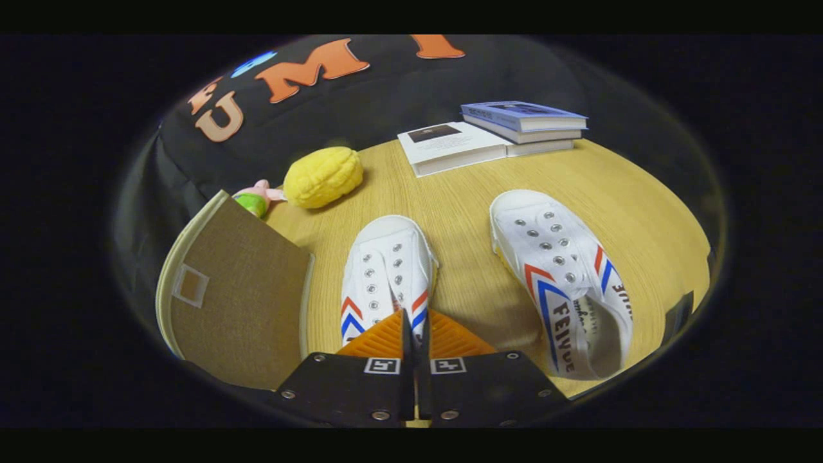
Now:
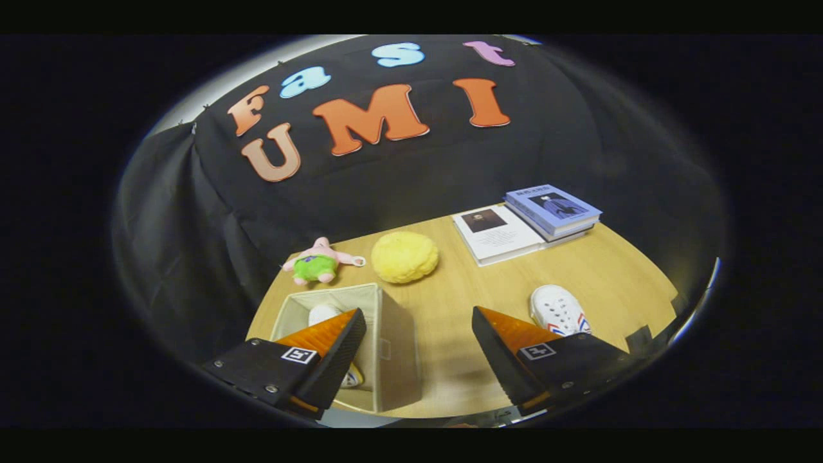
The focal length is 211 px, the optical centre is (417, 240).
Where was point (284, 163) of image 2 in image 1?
[229, 122]
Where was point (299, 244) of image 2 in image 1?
hidden
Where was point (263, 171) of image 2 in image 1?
[212, 135]
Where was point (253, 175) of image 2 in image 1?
[205, 142]
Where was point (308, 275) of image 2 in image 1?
hidden
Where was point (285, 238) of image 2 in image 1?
hidden
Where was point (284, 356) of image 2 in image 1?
on the gripper
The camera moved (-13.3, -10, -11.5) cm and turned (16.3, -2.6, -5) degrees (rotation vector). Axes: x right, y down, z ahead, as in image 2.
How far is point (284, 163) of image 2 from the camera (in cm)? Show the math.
Match in image 1: (229, 122)
Lens distortion: too large to triangulate
Estimated depth ≈ 70.7 cm
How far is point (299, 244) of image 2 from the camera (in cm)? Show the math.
Match in image 1: hidden, so can't triangulate
Estimated depth ≈ 94.8 cm
